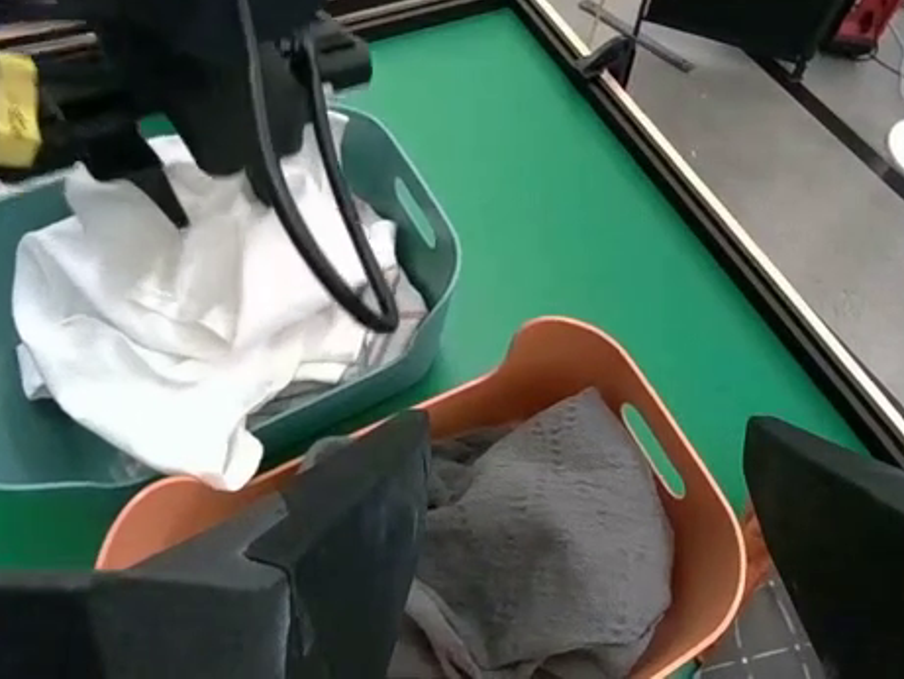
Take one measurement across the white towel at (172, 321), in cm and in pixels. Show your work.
Actual size ~ 15.5 cm
Edge pixels: (94, 428), (260, 202)
Apparent size = sqrt((260 - 94)**2 + (428 - 202)**2) = 280 px
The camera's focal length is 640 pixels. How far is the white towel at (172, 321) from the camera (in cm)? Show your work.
Depth = focal length * actual size / apparent size = 640 * 15.5 / 280 = 35.4 cm
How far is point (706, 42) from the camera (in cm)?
217.9
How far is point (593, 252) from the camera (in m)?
0.545
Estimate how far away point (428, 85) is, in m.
0.631
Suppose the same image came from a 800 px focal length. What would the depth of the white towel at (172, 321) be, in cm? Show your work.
Depth = focal length * actual size / apparent size = 800 * 15.5 / 280 = 44.3 cm
